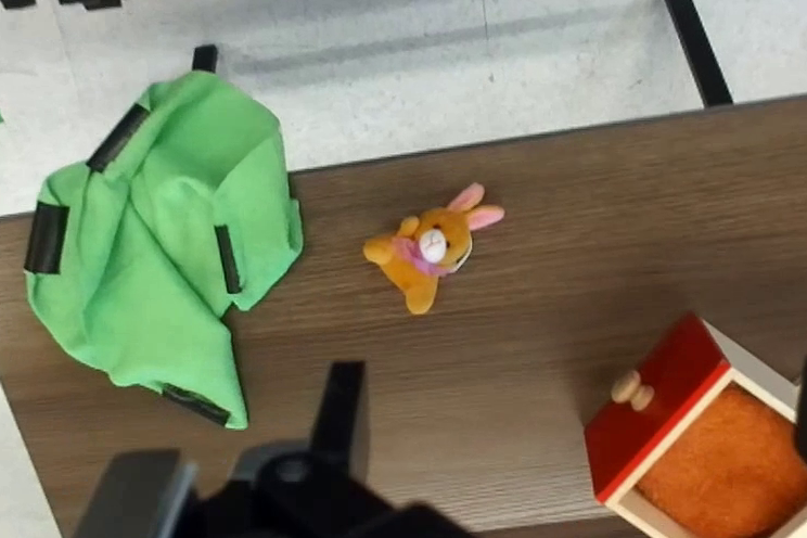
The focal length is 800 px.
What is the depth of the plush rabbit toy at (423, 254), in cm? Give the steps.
True size ≈ 7.7 cm
Opposite edges: (390, 281), (485, 205)
Size in the image = √((485 - 390)² + (281 - 205)²) = 122 px
Distance from the camera = focal length × true size / size in the image = 800 × 7.7 / 122 = 50.5 cm
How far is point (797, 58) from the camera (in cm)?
113.5
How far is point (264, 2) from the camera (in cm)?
112.3
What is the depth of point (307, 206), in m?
0.52
